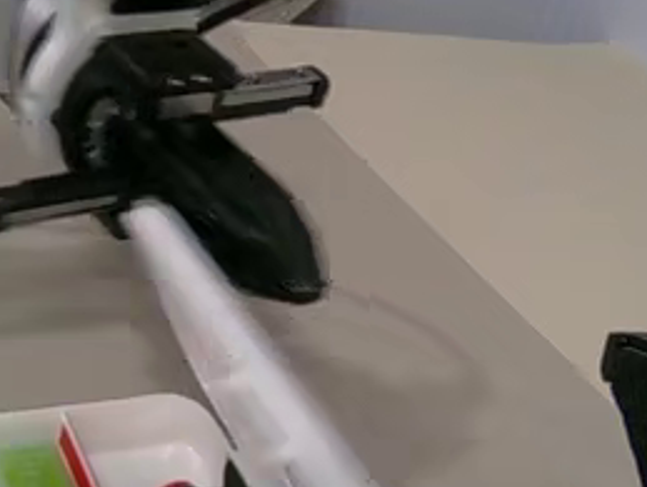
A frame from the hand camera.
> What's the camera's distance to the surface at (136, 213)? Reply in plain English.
The range from the camera to the surface at (136, 213) is 29.9 centimeters.
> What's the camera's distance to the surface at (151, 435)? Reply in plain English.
The range from the camera to the surface at (151, 435) is 31.8 centimeters.
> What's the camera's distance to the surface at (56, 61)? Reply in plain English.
The range from the camera to the surface at (56, 61) is 31.0 centimeters.
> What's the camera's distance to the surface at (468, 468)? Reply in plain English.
The range from the camera to the surface at (468, 468) is 35.2 centimeters.
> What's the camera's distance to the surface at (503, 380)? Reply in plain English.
The range from the camera to the surface at (503, 380) is 40.9 centimeters.
